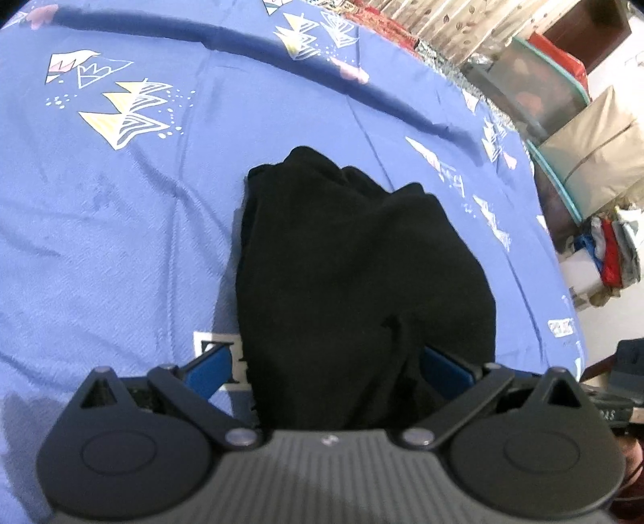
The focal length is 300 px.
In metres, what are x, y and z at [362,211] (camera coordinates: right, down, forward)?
(0.023, -0.044, 0.201)

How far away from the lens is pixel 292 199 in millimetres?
183

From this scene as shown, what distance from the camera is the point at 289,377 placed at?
0.420 ft

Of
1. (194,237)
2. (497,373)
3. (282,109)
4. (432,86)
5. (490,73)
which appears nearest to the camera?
(497,373)

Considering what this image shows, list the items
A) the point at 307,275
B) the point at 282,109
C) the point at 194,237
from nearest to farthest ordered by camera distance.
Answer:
the point at 307,275, the point at 194,237, the point at 282,109

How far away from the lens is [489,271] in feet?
1.325

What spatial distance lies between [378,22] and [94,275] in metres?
0.907

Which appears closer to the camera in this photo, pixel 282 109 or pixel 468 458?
pixel 468 458

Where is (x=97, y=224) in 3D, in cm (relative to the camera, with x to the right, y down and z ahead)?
(-15.1, -3.4, 15.0)

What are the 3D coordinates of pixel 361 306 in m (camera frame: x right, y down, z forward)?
(0.018, 0.016, 0.163)

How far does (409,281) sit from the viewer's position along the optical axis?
0.601 ft

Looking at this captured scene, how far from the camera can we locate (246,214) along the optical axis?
21.8cm

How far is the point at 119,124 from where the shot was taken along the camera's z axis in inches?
7.38

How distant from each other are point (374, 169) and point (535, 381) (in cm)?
35.0

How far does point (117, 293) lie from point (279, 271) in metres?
0.099

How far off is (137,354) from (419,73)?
73.6 cm

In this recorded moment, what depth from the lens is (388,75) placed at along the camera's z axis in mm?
496

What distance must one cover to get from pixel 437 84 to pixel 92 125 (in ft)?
2.369

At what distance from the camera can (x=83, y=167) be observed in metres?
0.155

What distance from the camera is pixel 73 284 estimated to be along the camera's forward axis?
125mm

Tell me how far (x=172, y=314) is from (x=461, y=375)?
0.154 metres

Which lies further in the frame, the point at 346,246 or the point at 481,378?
the point at 346,246

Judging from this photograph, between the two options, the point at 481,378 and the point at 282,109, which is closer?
the point at 481,378
